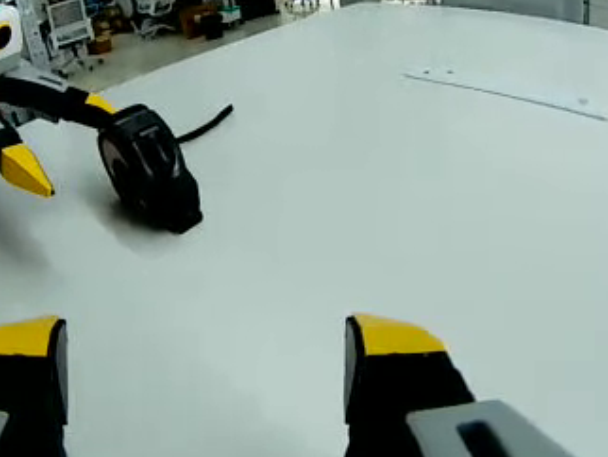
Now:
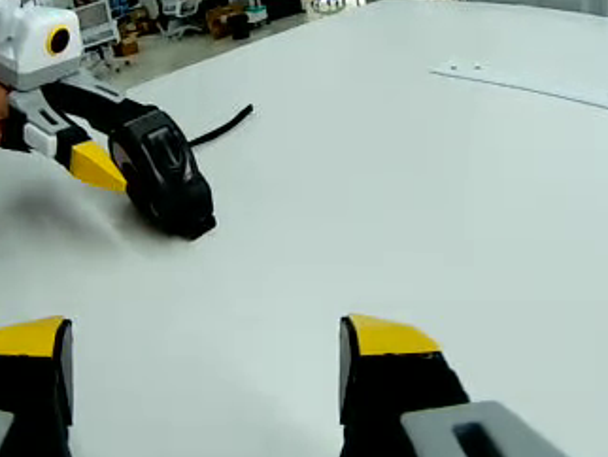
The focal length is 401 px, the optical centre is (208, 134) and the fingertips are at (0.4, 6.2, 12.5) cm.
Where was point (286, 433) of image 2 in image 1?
[280, 433]
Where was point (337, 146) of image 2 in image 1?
[316, 146]
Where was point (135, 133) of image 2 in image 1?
[126, 131]
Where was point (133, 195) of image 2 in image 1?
[121, 192]
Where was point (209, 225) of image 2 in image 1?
[196, 220]
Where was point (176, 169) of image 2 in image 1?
[166, 165]
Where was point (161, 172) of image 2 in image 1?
[152, 169]
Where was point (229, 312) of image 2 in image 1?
[220, 304]
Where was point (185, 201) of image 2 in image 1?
[174, 197]
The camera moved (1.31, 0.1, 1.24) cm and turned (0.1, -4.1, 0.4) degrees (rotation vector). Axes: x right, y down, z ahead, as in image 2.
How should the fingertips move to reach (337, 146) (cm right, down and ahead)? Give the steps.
Same point in image 1: (316, 146)
Lens distortion: too large to triangulate
Depth by eye: about 35.2 cm
Right of the camera: about 11.7 cm
Down from the camera: about 1.1 cm
Offset = (right, down, depth) - fingertips = (11.7, 1.1, 35.2) - (0.4, 6.2, 12.5) = (11.3, -5.1, 22.7) cm
Would closing now pinch that exact spot? no
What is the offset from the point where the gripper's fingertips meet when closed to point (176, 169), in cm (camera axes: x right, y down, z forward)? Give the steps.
Same point in image 1: (166, 165)
Lens distortion: small
Without the rotation = (166, 165) rotated by (-0.1, 4.1, -0.4) degrees = (195, 166)
Shift in x = 195 - 176 = 19 px
Pixels from centre = 195 - 208 = -13 px
Depth = (focal length * move right - pixels from centre * move ahead) / shift = (401 * 1.31 - (-13) * 1.24) / 19 = (525.31 - (-16.12)) / 19 = 541.43 / 19 = 28.5 cm
Right of the camera = (x - centre x) * depth / focal length = (176 - 208) * 28.5 / 401 = -2.3 cm
Down from the camera = (y - centre y) * depth / focal length = (169 - 134) * 28.5 / 401 = 2.5 cm
Offset = (right, down, depth) - fingertips = (-2.3, 2.5, 28.5) - (0.4, 6.2, 12.5) = (-2.7, -3.7, 16.0) cm
Would closing now pinch that exact spot? no
